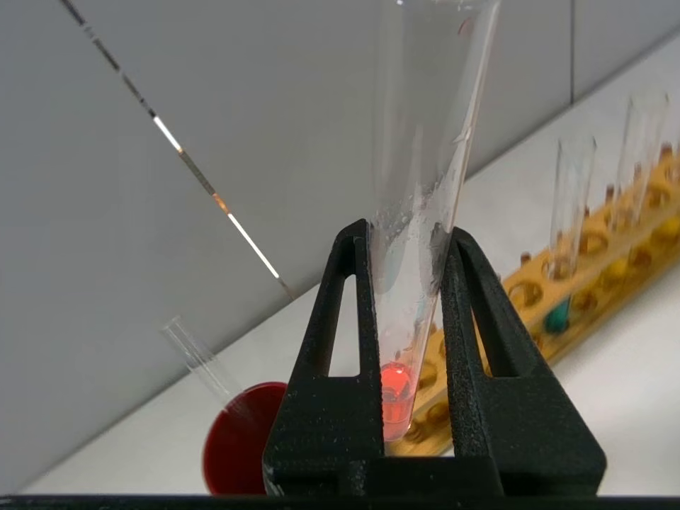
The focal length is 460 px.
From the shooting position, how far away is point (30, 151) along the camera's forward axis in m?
0.32

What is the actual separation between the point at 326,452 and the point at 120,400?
1.552 feet

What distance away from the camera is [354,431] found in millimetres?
72

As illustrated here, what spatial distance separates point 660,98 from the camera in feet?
1.57

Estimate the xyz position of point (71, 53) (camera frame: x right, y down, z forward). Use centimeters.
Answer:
(-17.2, -13.0, 29.9)

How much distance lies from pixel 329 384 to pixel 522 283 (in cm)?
25.4

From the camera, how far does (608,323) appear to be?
1.153ft

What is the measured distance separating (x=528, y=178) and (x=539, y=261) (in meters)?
0.20

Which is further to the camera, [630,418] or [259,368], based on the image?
[259,368]

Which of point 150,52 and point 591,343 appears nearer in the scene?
point 150,52

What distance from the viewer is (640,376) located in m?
0.32

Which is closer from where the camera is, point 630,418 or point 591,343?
point 630,418

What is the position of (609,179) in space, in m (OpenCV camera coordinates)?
(0.267, -0.075, 0.436)

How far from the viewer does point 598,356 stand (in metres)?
0.34

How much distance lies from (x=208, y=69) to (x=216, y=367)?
28.9cm

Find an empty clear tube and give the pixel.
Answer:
[198,354]

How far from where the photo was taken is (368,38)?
37.7 cm

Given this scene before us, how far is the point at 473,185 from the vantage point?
19.68 inches
